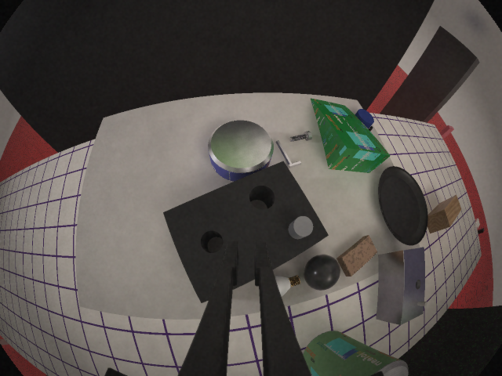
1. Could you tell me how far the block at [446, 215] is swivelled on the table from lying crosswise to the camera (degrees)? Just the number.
17
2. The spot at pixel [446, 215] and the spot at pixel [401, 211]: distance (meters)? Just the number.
0.103
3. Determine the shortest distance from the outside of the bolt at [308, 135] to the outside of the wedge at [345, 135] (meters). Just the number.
0.023
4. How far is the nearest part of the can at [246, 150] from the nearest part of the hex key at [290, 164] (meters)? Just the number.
0.017
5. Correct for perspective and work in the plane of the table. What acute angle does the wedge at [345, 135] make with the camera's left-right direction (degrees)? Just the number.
90
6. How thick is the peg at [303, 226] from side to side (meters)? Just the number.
0.019
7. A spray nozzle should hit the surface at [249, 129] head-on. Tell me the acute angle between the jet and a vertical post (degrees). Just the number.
0
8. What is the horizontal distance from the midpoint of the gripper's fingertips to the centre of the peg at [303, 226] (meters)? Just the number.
0.059
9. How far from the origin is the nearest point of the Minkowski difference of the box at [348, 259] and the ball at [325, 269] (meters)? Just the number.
0.015
